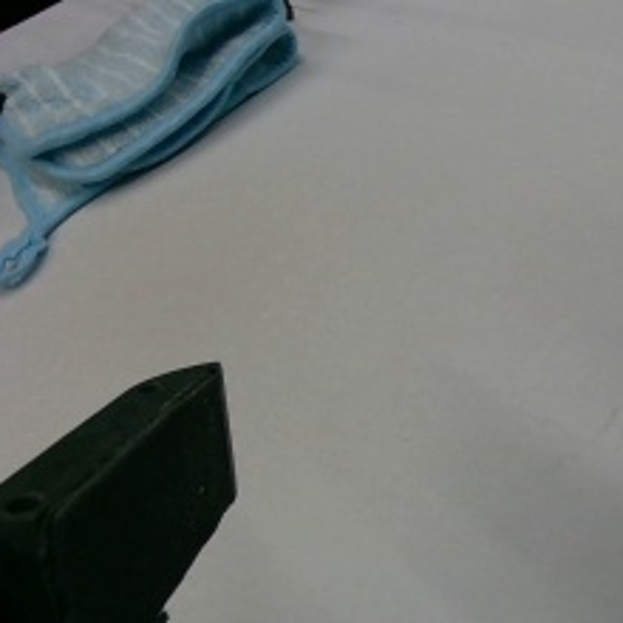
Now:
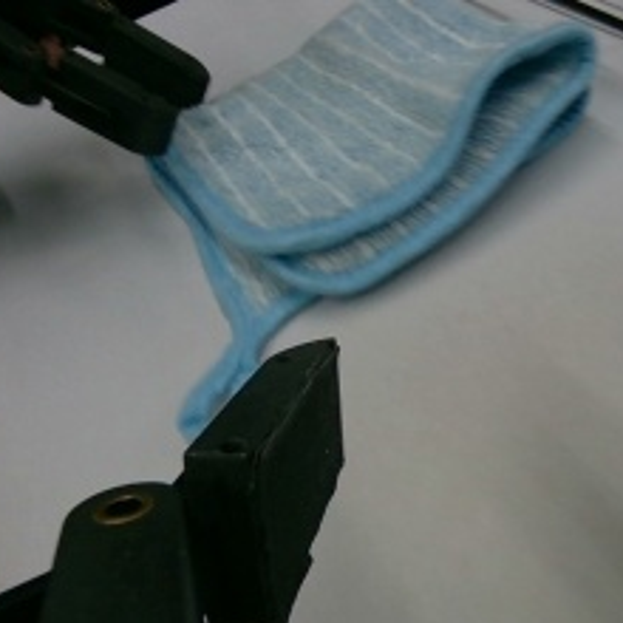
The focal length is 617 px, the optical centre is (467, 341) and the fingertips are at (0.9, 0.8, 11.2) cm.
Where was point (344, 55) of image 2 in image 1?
[124, 37]
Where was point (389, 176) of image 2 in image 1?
[123, 96]
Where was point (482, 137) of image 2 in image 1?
[198, 69]
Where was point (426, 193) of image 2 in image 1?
[147, 104]
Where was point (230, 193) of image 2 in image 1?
[23, 127]
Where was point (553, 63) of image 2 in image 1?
[257, 18]
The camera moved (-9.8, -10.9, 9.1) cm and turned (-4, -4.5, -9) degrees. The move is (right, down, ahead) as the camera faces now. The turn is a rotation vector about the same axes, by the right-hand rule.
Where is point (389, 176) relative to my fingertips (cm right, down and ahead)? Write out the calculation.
Match in image 1: (123, 96)
Lens distortion: small
Corrected for the turn = (123, 96) rotated by (4, 4.5, 9) degrees = (219, 8)
Shift in x = 219 − 389 = -170 px
Pixels from centre = 219 − 467 = -248 px
Depth = (focal length × move right − pixels from centre × move ahead) / shift = (617 × (-9.8) − (-248) × 9.1) / (-170) = (-6046.6 − (-2256.8)) / (-170) = -3789.8 / (-170) = 22.3 cm
Right of the camera = (x − centre x) × depth / focal length = (389 − 467) × 22.3 / 617 = -2.8 cm
Down from the camera = (y − centre y) × depth / focal length = (176 − 341) × 22.3 / 617 = -6.0 cm
Offset = (right, down, depth) − fingertips = (-2.8, -6.0, 22.3) − (0.9, 0.8, 11.2) = (-3.7, -6.8, 11.1) cm
Between the fingers? no
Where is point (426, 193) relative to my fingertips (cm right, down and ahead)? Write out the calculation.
Match in image 1: (147, 104)
Lens distortion: small
Corrected for the turn = (147, 104) rotated by (4, 4.5, 9) degrees = (241, 19)
Shift in x = 241 − 426 = -185 px
Pixels from centre = 241 − 467 = -226 px
Depth = (focal length × move right − pixels from centre × move ahead) / shift = (617 × (-9.8) − (-226) × 9.1) / (-185) = (-6046.6 − (-2056.6)) / (-185) = -3990 / (-185) = 21.6 cm
Right of the camera = (x − centre x) × depth / focal length = (426 − 467) × 21.6 / 617 = -1.4 cm
Down from the camera = (y − centre y) × depth / focal length = (193 − 341) × 21.6 / 617 = -5.2 cm
Offset = (right, down, depth) − fingertips = (-1.4, -5.2, 21.6) − (0.9, 0.8, 11.2) = (-2.3, -6.0, 10.4) cm
Between the fingers? no
